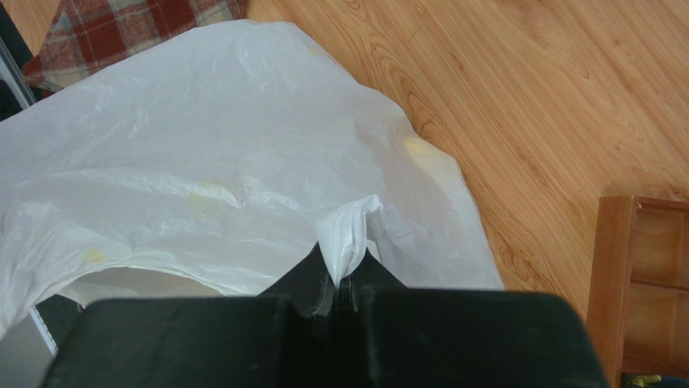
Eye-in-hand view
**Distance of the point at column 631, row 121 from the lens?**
Approx. 395 mm.

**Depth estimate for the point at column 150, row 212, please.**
Approx. 235 mm.

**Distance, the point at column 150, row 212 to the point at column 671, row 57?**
Approx. 557 mm.

